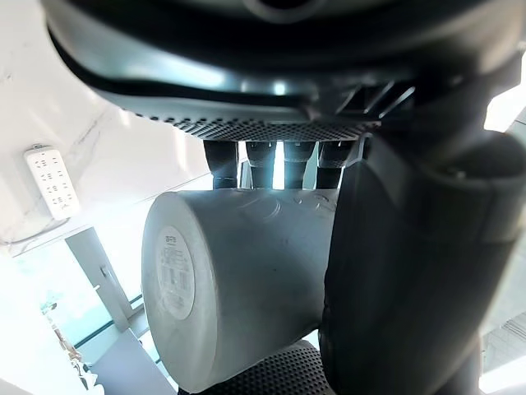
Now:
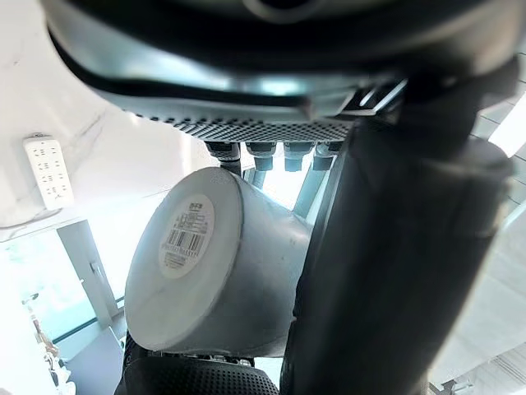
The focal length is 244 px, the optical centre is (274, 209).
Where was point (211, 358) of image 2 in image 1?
hidden
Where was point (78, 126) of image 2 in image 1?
[76, 133]
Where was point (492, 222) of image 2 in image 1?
moved
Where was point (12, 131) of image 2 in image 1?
[12, 144]
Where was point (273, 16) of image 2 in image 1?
on the gripper
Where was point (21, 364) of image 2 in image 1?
[53, 373]
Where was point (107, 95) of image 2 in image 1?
on the gripper
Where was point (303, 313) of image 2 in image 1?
on the gripper
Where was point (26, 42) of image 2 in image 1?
[15, 52]
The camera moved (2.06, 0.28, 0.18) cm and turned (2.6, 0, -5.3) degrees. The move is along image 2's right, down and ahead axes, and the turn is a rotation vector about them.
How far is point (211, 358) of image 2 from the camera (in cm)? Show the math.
Same point in image 1: hidden, so can't triangulate
Estimated depth ≈ 13.2 cm
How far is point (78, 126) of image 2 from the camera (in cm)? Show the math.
Same point in image 1: (76, 133)
Lens distortion: small
Corrected for the turn = (76, 133) rotated by (-2.6, 0, 5.3) degrees = (86, 127)
Parallax in x = 86 - 78 = 8 px, too small to triangulate
Estimated depth ≈ 66.1 cm
